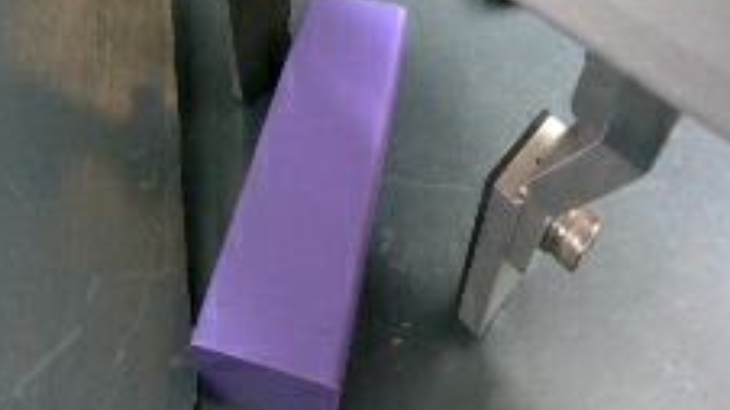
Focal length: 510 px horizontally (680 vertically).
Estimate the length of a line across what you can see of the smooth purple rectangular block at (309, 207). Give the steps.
Real span ≈ 3.1 cm
Opposite edges: (242, 195), (369, 219)
Span in pixels = √((369 - 242)² + (219 - 195)²) = 129 px
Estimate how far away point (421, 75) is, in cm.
17.6
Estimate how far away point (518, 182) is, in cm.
10.6
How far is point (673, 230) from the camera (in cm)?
14.9
